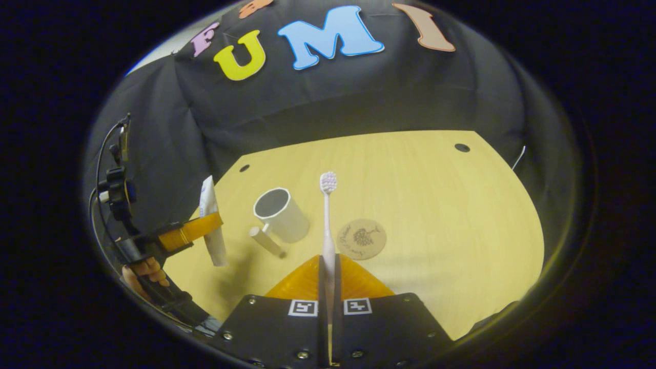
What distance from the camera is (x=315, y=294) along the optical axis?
3.19 inches

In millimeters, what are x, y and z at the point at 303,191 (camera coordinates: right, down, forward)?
(-71, 9, 457)

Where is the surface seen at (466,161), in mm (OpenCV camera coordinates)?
(414, -96, 360)

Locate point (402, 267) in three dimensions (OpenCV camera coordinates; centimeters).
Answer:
(12.1, 14.7, 22.4)

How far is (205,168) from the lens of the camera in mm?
850

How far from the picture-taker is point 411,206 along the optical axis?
1.042 feet

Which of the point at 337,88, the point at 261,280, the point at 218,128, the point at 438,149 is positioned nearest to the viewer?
the point at 261,280

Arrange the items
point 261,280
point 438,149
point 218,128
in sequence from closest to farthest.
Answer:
point 261,280 < point 438,149 < point 218,128

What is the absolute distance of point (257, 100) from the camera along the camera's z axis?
0.604 m

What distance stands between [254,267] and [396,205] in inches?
13.65

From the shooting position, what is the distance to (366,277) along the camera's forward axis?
10.2 centimetres

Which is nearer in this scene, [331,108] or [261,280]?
[261,280]

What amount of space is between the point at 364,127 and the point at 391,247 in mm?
518

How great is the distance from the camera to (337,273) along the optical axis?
109 millimetres

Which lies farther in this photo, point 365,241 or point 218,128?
point 218,128

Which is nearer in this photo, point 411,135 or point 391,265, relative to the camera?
point 391,265

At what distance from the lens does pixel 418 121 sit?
49.6 centimetres

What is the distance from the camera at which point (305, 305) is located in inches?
2.55

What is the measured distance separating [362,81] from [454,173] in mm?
447

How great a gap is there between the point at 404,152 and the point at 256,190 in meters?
0.519

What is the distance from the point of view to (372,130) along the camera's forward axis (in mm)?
598

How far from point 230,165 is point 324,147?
28.39 inches

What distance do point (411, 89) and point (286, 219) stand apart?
0.583 meters
